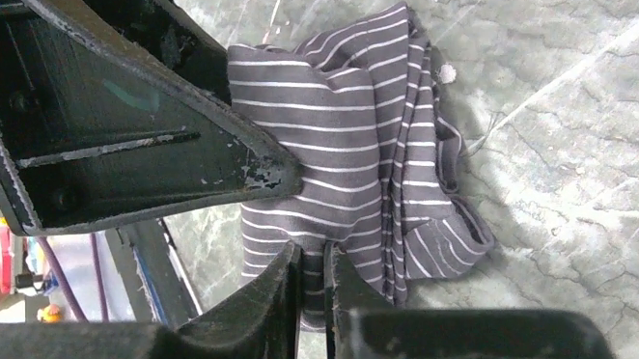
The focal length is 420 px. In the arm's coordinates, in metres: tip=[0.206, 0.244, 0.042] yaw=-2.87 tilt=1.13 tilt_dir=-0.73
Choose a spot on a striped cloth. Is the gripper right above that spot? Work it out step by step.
Striped cloth: at (339, 96)
Going straight down, the gripper lands at: (317, 252)
Error right in the image ≈ 0.017 m
Error up in the image ≈ 0.051 m
Image right, in the arm's axes = (cos(yaw), sin(yaw)) = (cos(-2.87), sin(-2.87)) = (-0.963, -0.268)
Image up, in the arm's axes = (-sin(yaw), cos(yaw)) = (0.268, -0.963)
Move = error right × image right + error up × image up = 0.017 × (-0.963, -0.268) + 0.051 × (0.268, -0.963) = (-0.003, -0.054) m
Goal = tip + move = (0.206, 0.244) + (-0.003, -0.054) = (0.203, 0.190) m
Length of the move = √((-0.003)² + (-0.054)²) = 0.054 m
Lined up (within 0.02 m)? 0.054 ≥ 0.02, so no
